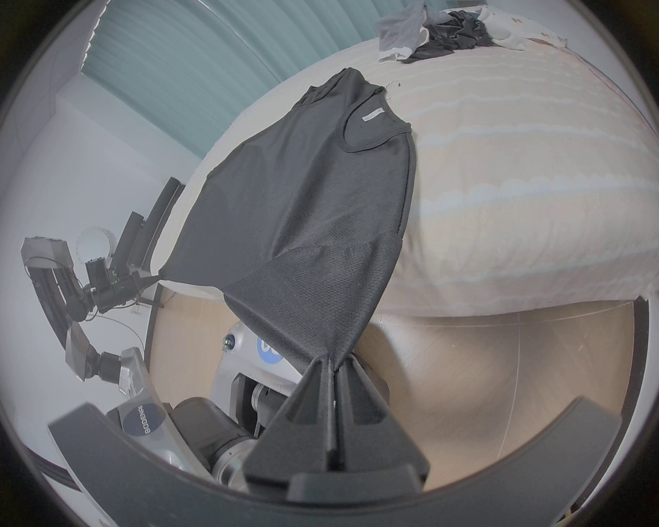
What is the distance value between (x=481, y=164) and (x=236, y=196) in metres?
0.368

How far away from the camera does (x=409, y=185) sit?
0.137m

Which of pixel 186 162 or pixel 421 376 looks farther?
pixel 186 162

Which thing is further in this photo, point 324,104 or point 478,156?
point 324,104

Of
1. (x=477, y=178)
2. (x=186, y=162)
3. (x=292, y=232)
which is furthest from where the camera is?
(x=186, y=162)

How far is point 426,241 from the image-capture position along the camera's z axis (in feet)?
0.433

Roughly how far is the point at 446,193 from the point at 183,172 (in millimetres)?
2837

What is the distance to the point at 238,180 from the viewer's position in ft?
1.084

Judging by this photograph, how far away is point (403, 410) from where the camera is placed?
381 millimetres

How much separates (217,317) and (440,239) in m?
1.202

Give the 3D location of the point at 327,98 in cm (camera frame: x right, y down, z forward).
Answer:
(-0.2, -32.9, 27.7)

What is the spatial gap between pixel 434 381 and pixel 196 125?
283.2 centimetres

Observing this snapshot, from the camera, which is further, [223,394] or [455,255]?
[223,394]

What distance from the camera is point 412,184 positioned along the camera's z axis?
137mm

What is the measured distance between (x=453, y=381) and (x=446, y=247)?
455 mm

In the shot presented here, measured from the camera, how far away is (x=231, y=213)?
0.296 meters

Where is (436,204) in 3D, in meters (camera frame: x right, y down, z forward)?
(0.086, -0.047, 0.124)

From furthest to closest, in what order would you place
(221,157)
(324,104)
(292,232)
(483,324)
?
(221,157)
(483,324)
(324,104)
(292,232)

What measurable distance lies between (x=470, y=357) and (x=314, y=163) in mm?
552

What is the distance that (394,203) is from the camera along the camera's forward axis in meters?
0.136

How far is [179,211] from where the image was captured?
2.117ft

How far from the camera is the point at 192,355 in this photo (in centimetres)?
101.1

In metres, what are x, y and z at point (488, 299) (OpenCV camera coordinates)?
(0.177, 0.040, 0.154)
